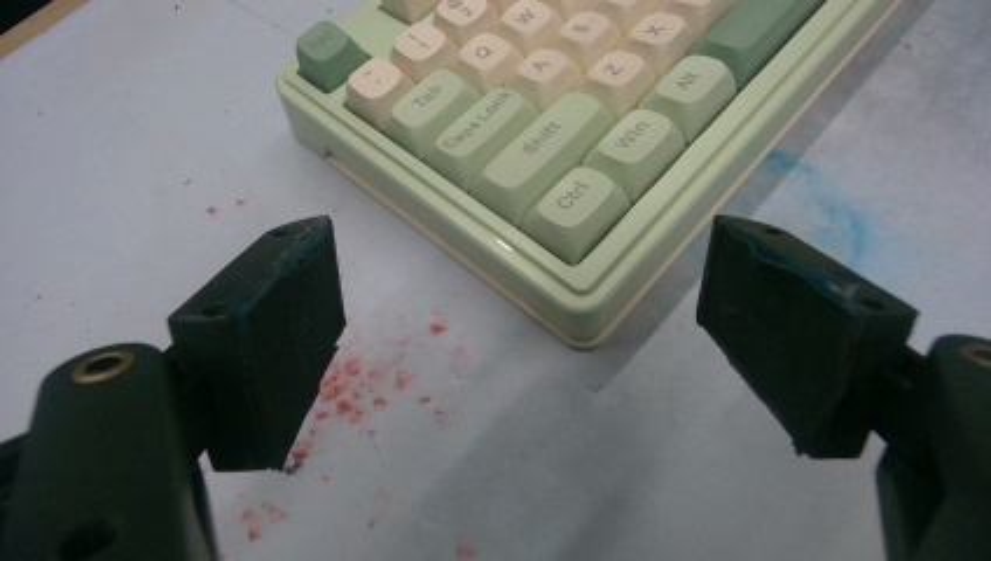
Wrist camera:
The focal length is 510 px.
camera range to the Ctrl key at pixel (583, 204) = 0.121 m
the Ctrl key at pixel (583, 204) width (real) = 0.022 m
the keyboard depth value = 0.134 m
